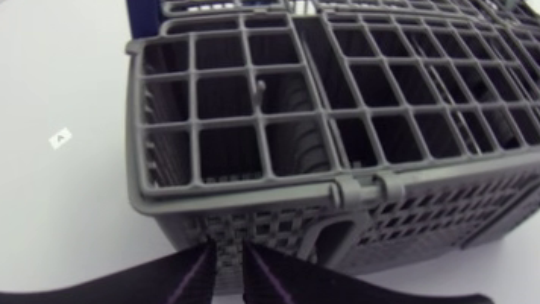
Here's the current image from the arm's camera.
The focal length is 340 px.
From the viewpoint of this photo, the surface at (0, 19) is 0.349 meters away.
The surface at (146, 259) sits 0.185 meters from the camera.
The range from the camera to the surface at (132, 253) is 0.186 meters.
The surface at (40, 181) has a depth from the camera of 0.210 meters.
Comparing the surface at (58, 247) and the surface at (2, 41), the smaller distance from the camera belongs to the surface at (58, 247).
Seen from the camera, the surface at (416, 277) lies at a depth of 0.185 meters.
